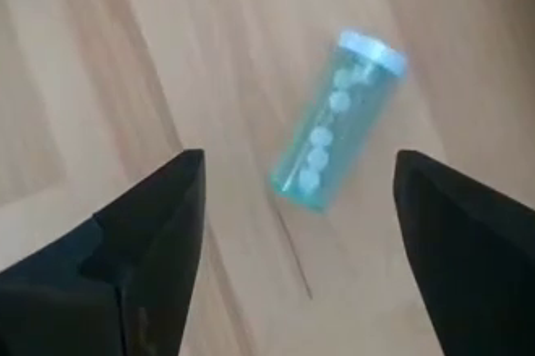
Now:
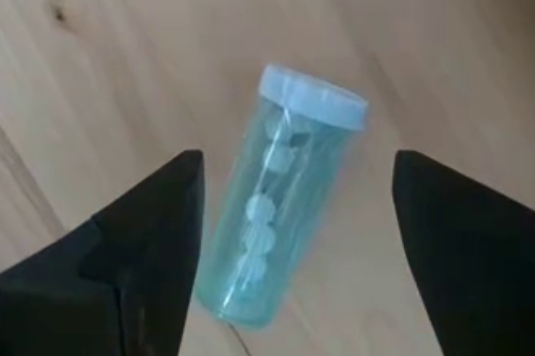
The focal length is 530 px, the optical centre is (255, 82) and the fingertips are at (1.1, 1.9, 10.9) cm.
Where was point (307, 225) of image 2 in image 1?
[353, 151]
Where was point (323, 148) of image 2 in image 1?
[373, 96]
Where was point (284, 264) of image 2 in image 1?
[332, 179]
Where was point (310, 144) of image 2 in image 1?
[363, 93]
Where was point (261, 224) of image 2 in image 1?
[320, 147]
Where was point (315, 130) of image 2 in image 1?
[369, 81]
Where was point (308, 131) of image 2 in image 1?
[364, 82]
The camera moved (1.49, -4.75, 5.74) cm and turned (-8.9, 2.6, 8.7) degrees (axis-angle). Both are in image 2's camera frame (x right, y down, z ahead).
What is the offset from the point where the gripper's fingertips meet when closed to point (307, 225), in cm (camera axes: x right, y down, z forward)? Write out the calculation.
In image 1: (353, 151)
Lens distortion: small
Without the rotation = (353, 151) rotated by (8.9, -2.6, -8.7) degrees = (331, 55)
Disparity in y = 55 - 225 = -170 px
Pixels from centre = 55 - 82 = -27 px
Depth = (focal length * move down - pixels from centre * move ahead) / disparity = (530 * (-4.75) - (-27) * 5.74) / (-170) = (-2517.5 - (-154.98)) / (-170) = -2362.52 / (-170) = 13.9 cm
Right of the camera = (x - centre x) * depth / focal length = (307 - 255) * 13.9 / 530 = 1.4 cm
Down from the camera = (y - centre y) * depth / focal length = (225 - 82) * 13.9 / 530 = 3.8 cm
From the fingertips = (right, down, depth) - fingertips = (1.4, 3.8, 13.9) - (1.1, 1.9, 10.9) = (0.3, 1.9, 3.0) cm
Would the fingertips close on that exact spot? no
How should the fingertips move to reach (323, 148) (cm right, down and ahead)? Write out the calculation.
In image 1: (373, 96)
Lens distortion: small
Without the rotation = (373, 96) rotated by (8.9, -2.6, -8.7) degrees = (344, -2)
Disparity in y = -2 - 148 = -150 px
Pixels from centre = -2 - 82 = -84 px
Depth = (focal length * move down - pixels from centre * move ahead) / disparity = (530 * (-4.75) - (-84) * 5.74) / (-150) = (-2517.5 - (-482.16)) / (-150) = -2035.34 / (-150) = 13.6 cm
Right of the camera = (x - centre x) * depth / focal length = (323 - 255) * 13.6 / 530 = 1.7 cm
Down from the camera = (y - centre y) * depth / focal length = (148 - 82) * 13.6 / 530 = 1.7 cm
From the fingertips = (right, down, depth) - fingertips = (1.7, 1.7, 13.6) - (1.1, 1.9, 10.9) = (0.6, -0.2, 2.7) cm
Would the fingertips close on that exact spot? no
